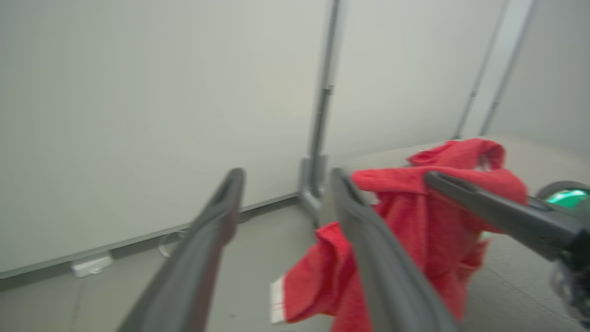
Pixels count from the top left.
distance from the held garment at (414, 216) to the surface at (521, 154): 31.8 inches
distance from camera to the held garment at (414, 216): 5.9 inches
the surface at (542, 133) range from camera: 38.8 inches
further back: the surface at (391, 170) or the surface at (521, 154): The surface at (521, 154)
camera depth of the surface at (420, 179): 5.9 inches
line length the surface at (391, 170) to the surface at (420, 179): 0.8 inches
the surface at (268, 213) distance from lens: 35.4 inches
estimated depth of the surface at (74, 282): 22.6 inches
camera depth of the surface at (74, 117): 18.1 inches
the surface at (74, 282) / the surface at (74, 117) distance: 18.1 inches
